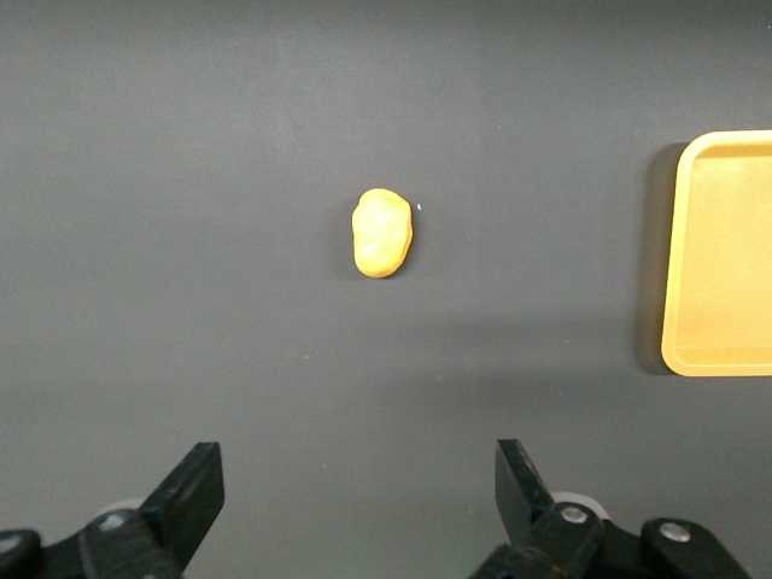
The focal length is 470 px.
Checking: how far is the tray from my camera right now?
51.6 centimeters
Is the potato small enough across to fit a 12 centimeters opening?
yes
how far away is the potato from the camera in this shot
47.4 centimeters
How long does the potato measure from end to end?
9.2 centimeters
